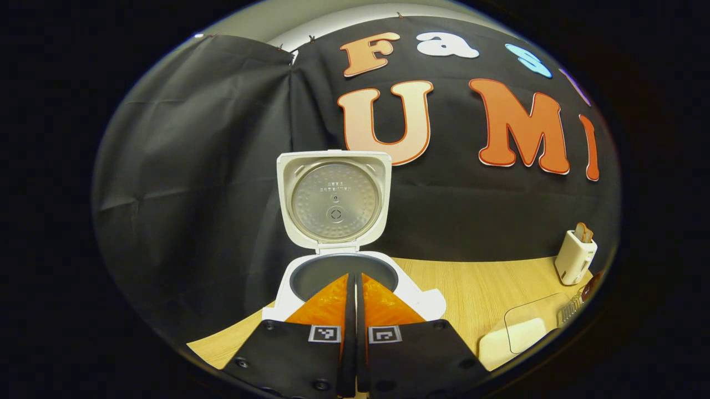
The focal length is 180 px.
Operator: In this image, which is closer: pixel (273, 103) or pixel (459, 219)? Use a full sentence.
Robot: Between pixel (273, 103) and pixel (459, 219), the lens is nearest to pixel (459, 219).
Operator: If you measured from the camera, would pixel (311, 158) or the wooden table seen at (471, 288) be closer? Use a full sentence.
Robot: When pixel (311, 158) and the wooden table seen at (471, 288) are compared by distance to the camera, the closer is pixel (311, 158).
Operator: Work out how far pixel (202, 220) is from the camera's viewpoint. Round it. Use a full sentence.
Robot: Pixel (202, 220) lies at roughly 18 in from the camera.
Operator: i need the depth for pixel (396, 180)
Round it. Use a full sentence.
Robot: The distance from the camera to pixel (396, 180) is 21 in.
